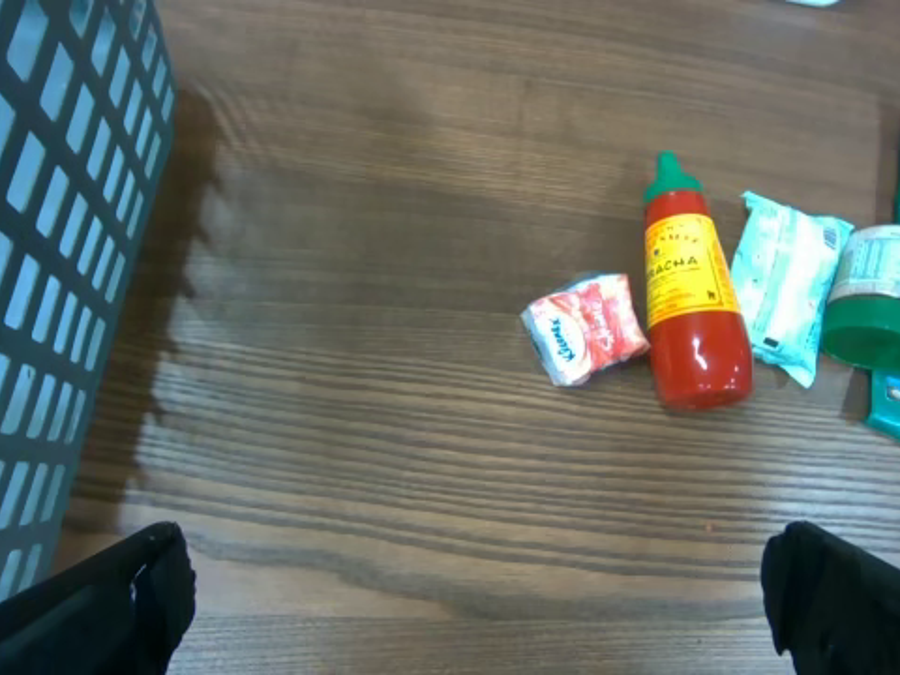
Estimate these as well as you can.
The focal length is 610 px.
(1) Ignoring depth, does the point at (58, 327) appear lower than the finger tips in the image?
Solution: no
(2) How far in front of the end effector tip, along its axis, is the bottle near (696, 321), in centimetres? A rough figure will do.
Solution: 27 cm
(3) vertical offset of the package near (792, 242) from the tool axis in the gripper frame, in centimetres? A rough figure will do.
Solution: 5 cm down
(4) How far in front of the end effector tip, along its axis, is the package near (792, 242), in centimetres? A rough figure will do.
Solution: 34 cm
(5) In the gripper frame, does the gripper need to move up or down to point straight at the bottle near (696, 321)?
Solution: down
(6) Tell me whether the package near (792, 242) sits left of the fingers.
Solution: no
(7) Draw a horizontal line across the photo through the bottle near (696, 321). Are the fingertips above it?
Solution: no
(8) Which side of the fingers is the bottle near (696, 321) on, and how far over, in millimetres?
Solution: 127 mm to the right
